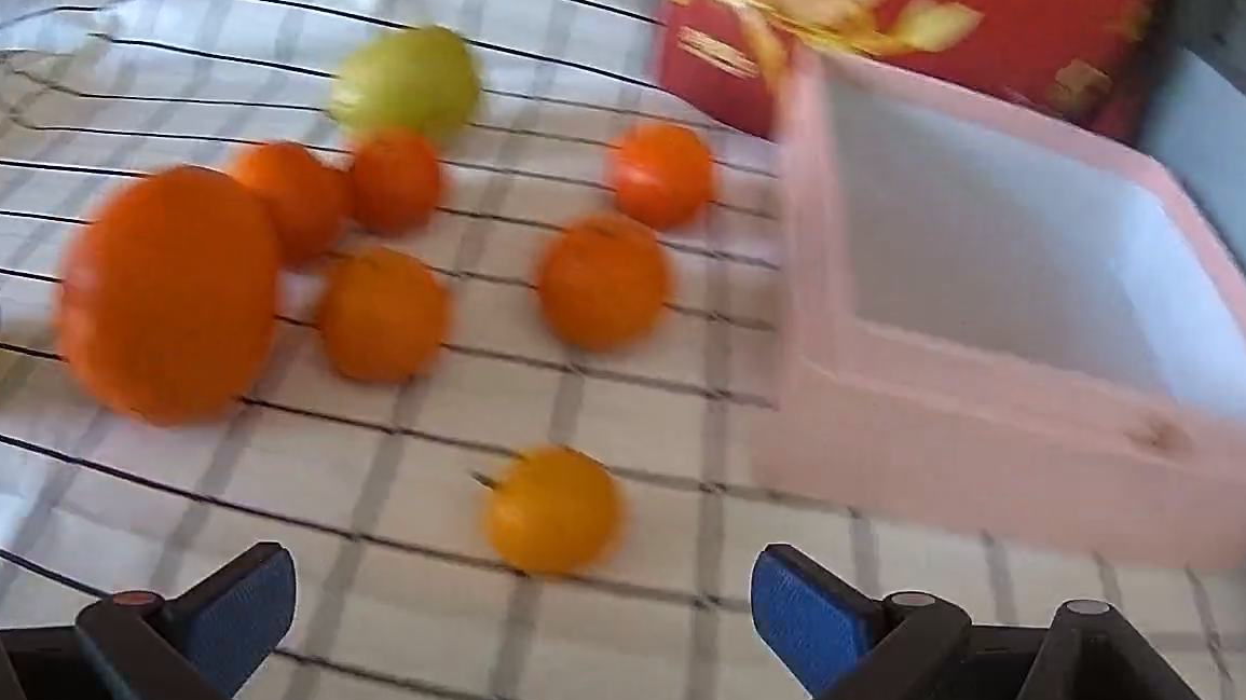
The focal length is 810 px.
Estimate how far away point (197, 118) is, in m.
0.383
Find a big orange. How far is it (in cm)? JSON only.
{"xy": [170, 294], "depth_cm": 20.5}
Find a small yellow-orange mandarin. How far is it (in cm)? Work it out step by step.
Location: (550, 508)
Edges: (479, 515), (625, 506)
Apparent size = sqrt((625 - 479)^2 + (515 - 506)^2) = 146 px
True size ≈ 3.7 cm
Depth = focal length * true size / apparent size = 810 * 3.7 / 146 = 20.5 cm
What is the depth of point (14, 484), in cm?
21.5
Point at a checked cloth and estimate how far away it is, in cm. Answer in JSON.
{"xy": [401, 532], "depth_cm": 21.7}
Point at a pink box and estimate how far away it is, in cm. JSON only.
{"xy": [1039, 306], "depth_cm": 30.5}
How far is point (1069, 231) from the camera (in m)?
0.327
